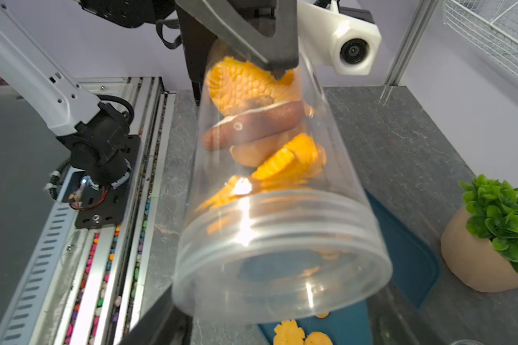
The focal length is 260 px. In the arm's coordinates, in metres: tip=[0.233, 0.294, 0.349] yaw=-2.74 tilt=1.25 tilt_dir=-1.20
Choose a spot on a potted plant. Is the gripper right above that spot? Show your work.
Potted plant: at (507, 248)
Spot straight below the gripper: below the picture
Gap right in the picture ≈ 0.327 m
Gap up in the picture ≈ 0.121 m
Picture right, in the arm's axes = (cos(yaw), sin(yaw)) = (cos(-2.74), sin(-2.74)) = (-0.920, -0.391)
Picture up, in the arm's axes = (-sin(yaw), cos(yaw)) = (0.391, -0.920)
Move = gap right × picture right + gap up × picture up = 0.327 × (-0.920, -0.391) + 0.121 × (0.391, -0.920) = (-0.254, -0.239) m
New position = tip + move = (0.233, 0.294) + (-0.254, -0.239) = (-0.021, 0.055) m
Distance to move = √((-0.254)² + (-0.239)²) = 0.349 m
Lined up (within 0.02 m)? 0.349 ≥ 0.02, so no
